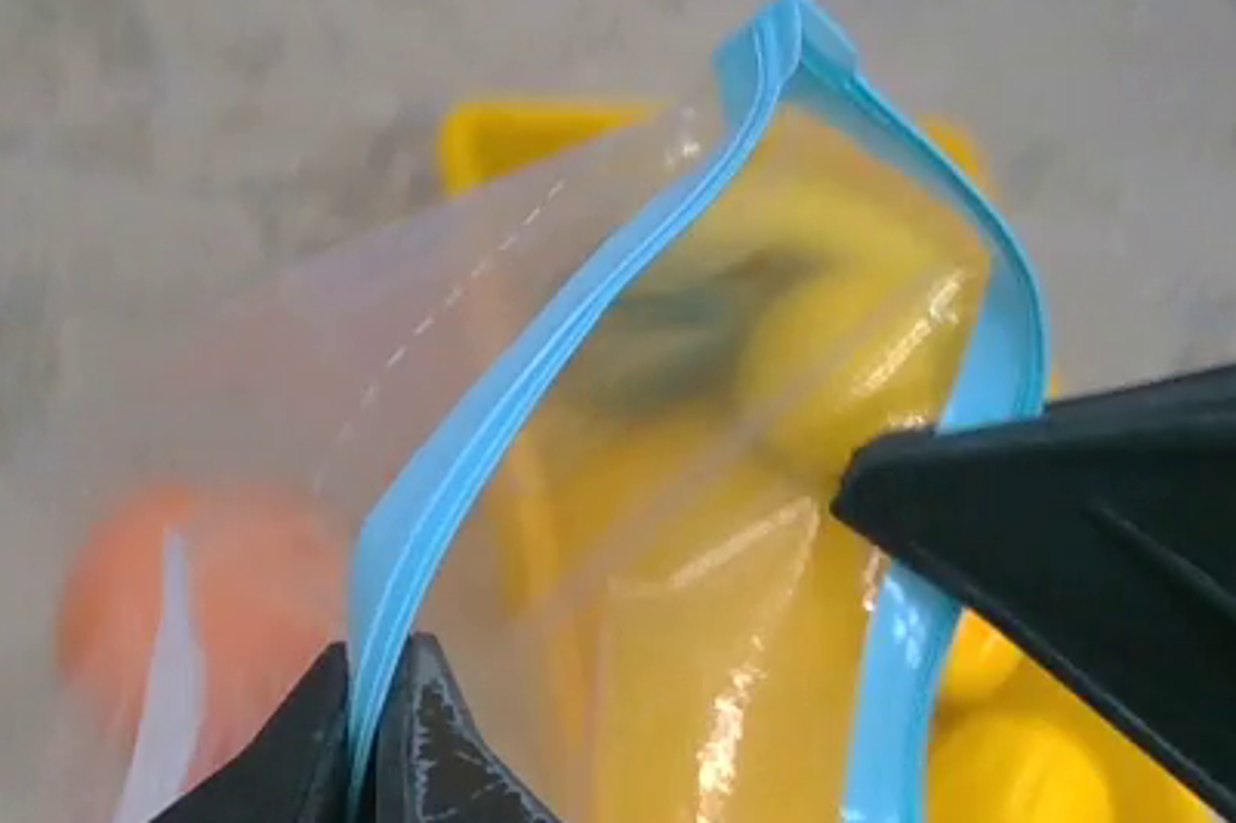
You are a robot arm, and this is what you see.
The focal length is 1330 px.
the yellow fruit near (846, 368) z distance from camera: 20.4 centimeters
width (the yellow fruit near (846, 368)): 3.7 centimeters
